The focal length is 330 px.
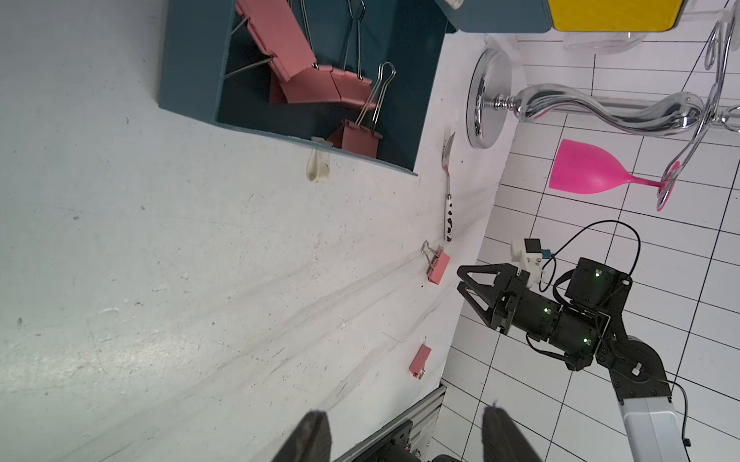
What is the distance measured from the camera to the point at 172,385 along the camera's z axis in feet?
0.776

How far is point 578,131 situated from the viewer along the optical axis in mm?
754

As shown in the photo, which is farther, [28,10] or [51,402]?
[51,402]

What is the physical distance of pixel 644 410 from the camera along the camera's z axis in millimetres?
346

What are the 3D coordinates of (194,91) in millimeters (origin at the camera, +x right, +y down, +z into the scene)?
(-81, -61, 162)

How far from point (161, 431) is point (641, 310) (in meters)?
0.813

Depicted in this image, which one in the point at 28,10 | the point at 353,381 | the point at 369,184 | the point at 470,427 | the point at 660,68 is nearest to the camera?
the point at 28,10

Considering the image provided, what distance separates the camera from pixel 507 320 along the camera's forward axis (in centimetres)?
42.1

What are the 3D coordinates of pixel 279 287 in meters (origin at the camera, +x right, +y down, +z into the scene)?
(-0.078, 0.047, 0.294)

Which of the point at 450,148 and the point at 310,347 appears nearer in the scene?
the point at 310,347

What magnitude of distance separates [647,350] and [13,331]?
546 millimetres

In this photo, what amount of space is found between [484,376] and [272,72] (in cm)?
79.7

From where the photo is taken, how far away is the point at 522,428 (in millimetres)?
726

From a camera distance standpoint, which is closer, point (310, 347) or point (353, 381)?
point (310, 347)

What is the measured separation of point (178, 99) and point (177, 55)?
2.0 cm

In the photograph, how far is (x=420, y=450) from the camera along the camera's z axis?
785 millimetres

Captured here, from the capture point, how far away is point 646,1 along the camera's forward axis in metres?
0.167

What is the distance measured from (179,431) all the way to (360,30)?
0.325 meters

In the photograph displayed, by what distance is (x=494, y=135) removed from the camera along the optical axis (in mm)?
580

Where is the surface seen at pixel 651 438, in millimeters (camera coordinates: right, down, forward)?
(321, 222, 343)

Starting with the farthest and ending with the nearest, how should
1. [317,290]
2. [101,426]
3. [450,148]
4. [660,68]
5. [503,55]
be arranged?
1. [660,68]
2. [503,55]
3. [450,148]
4. [317,290]
5. [101,426]

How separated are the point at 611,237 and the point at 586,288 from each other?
40.0cm

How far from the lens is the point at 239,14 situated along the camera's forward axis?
203 millimetres
